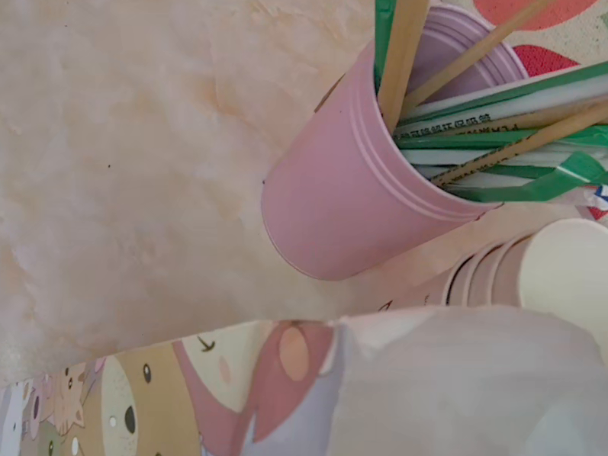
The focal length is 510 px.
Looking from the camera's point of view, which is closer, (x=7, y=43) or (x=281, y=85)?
(x=7, y=43)

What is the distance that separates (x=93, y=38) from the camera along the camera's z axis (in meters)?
0.38

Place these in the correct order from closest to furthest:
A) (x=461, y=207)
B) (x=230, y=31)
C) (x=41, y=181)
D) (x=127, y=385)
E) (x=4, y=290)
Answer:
(x=127, y=385), (x=461, y=207), (x=4, y=290), (x=41, y=181), (x=230, y=31)

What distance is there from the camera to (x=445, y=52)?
331mm

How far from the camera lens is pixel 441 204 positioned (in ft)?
0.91

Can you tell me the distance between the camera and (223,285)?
1.213 ft

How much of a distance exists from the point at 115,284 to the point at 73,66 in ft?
0.51

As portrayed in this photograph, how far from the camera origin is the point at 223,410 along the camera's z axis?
98mm

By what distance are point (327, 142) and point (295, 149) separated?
5.3 centimetres

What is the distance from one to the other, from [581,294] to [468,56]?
0.14m

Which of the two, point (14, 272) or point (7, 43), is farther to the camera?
point (7, 43)

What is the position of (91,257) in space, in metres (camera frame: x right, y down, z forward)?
(-0.147, 0.019, 0.335)

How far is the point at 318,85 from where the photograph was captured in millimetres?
456

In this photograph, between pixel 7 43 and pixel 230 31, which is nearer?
pixel 7 43

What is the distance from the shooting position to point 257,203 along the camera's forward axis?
401mm

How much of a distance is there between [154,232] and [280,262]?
98 millimetres

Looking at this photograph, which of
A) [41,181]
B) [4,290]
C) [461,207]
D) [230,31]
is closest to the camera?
[461,207]

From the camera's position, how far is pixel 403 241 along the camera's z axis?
321 mm

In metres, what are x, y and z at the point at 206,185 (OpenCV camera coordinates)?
(-0.076, -0.029, 0.387)

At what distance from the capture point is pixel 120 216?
35.2 centimetres

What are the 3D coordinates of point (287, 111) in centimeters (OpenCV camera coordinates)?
(-1.8, -8.7, 43.6)

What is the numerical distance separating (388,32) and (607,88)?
9.9 cm

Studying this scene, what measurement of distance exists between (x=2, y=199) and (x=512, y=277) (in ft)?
1.01
